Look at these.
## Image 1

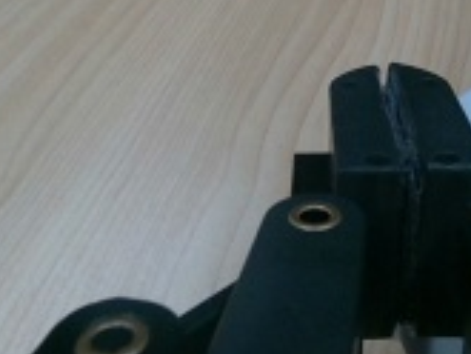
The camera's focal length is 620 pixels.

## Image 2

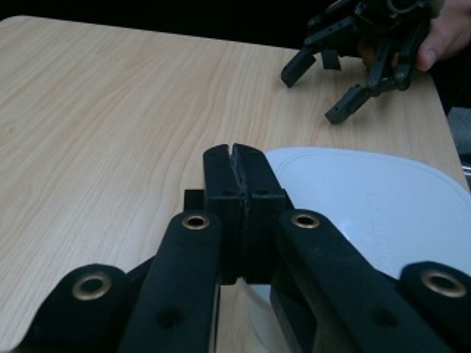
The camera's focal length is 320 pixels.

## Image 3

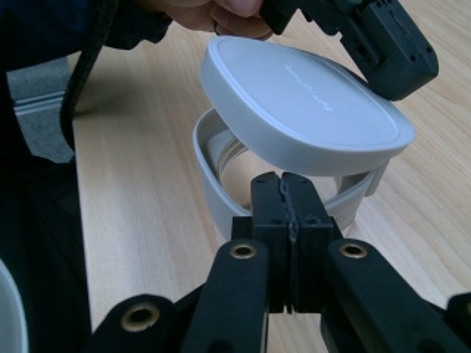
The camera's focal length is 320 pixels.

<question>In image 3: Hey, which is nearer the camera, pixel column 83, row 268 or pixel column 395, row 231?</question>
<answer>Comparing pixel column 83, row 268 and pixel column 395, row 231, the smaller distance from the camera belongs to pixel column 395, row 231.</answer>
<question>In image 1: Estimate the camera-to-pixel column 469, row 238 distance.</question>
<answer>Pixel column 469, row 238 appears at a camera distance of 77 millimeters.</answer>
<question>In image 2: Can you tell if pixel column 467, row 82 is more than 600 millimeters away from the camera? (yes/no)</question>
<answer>no</answer>
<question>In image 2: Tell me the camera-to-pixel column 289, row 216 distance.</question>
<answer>The estimated depth of pixel column 289, row 216 from the camera is 81 millimeters.</answer>
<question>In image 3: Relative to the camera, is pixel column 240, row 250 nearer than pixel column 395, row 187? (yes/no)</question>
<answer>yes</answer>
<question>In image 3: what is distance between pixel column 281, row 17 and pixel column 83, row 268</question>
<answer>The vector from pixel column 281, row 17 to pixel column 83, row 268 has a length of 242 millimeters.</answer>
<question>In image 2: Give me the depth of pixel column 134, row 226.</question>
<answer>Looking through the camera, pixel column 134, row 226 is about 239 millimeters away.</answer>
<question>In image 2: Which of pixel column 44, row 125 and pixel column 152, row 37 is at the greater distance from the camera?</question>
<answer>Given pixel column 44, row 125 and pixel column 152, row 37, the farther one from the lens is pixel column 152, row 37.</answer>
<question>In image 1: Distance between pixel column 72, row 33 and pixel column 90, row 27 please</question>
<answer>A straight line from pixel column 72, row 33 to pixel column 90, row 27 would be 9 millimeters long.</answer>
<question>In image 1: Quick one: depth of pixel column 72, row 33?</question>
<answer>Pixel column 72, row 33 has a depth from the camera of 318 millimeters.</answer>
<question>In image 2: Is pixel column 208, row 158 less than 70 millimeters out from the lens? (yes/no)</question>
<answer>no</answer>
